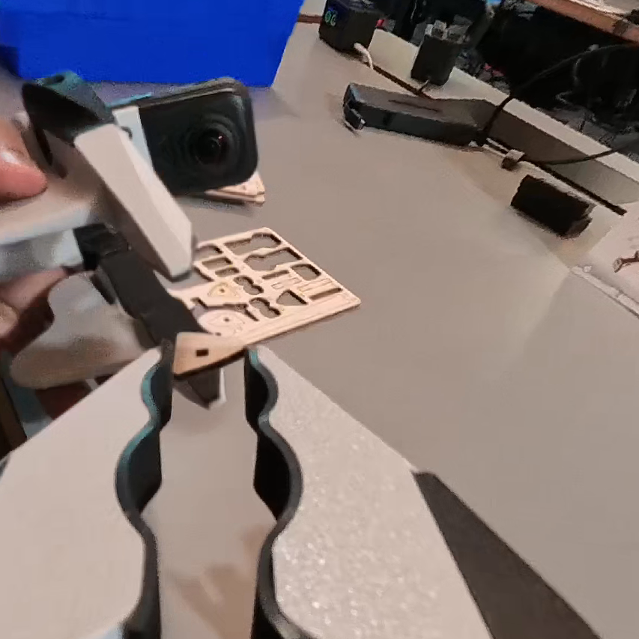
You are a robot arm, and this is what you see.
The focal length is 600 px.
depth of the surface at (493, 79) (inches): 95.9
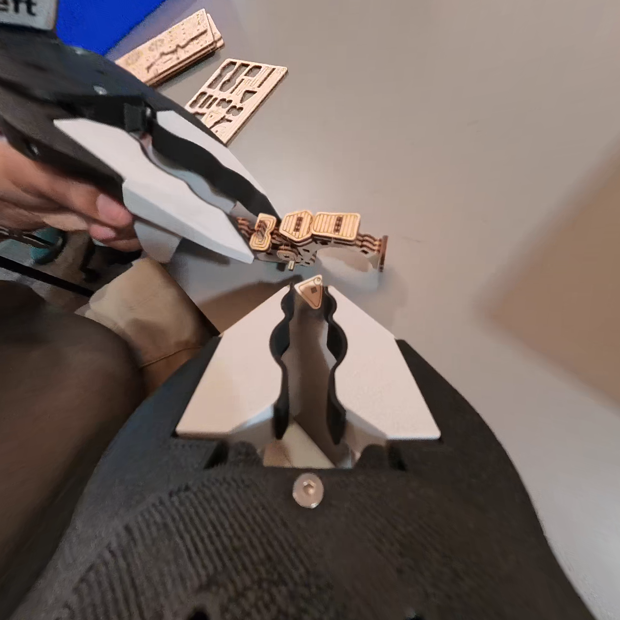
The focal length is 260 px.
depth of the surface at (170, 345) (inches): 10.9
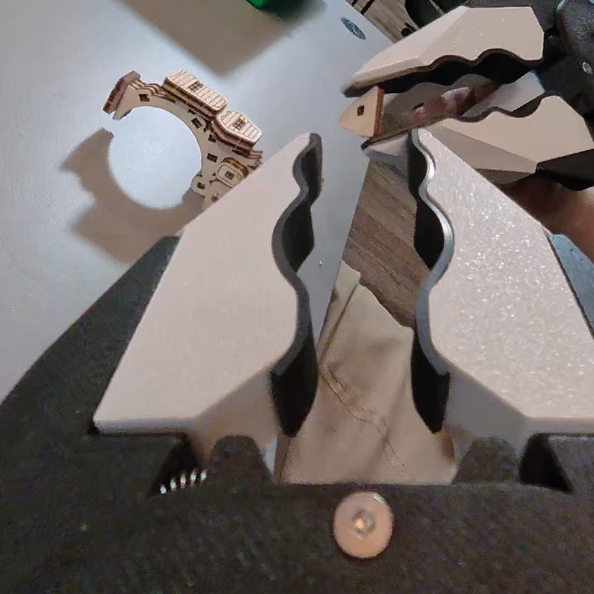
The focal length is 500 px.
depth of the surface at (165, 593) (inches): 2.2
